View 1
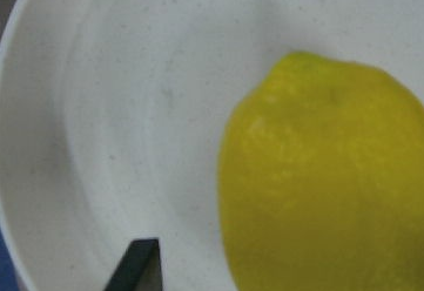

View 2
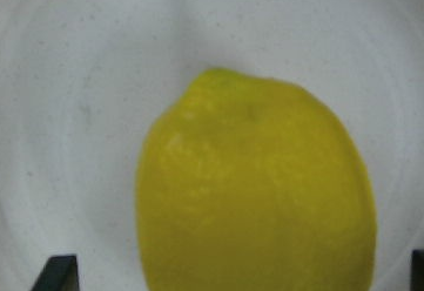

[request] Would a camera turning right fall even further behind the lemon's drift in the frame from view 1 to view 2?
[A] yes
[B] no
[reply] A
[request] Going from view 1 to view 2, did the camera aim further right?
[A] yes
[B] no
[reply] A
